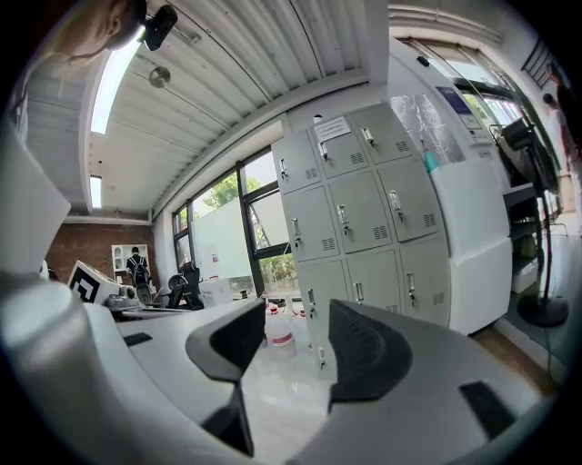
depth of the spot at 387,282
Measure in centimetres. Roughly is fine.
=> Maybe 63cm.
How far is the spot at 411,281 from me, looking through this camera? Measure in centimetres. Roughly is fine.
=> Somewhere near 57cm.
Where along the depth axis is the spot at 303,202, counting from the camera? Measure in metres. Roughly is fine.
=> Estimated at 0.84m.
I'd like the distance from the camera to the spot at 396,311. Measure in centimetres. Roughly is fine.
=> 59cm.
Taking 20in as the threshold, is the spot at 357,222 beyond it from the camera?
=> yes
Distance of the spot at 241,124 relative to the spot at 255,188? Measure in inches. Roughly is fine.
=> About 37in, straight-line.
